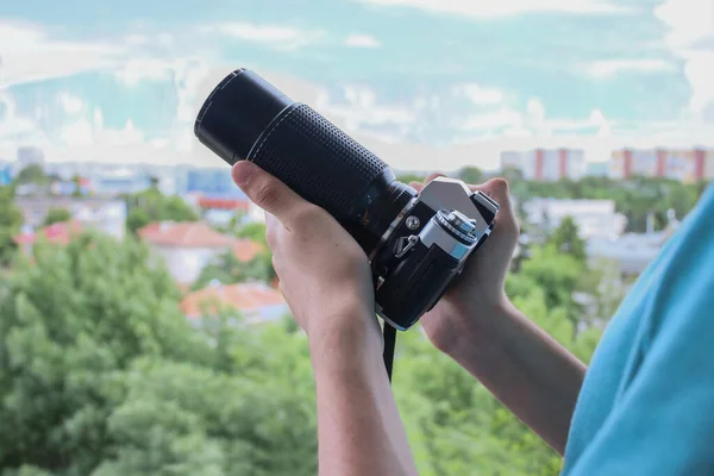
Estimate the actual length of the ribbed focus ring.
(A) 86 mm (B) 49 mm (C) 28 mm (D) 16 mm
A
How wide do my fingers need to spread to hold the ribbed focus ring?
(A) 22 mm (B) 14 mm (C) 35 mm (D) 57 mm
D
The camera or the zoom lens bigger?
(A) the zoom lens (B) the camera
B
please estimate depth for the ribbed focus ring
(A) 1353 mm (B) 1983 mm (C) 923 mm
C
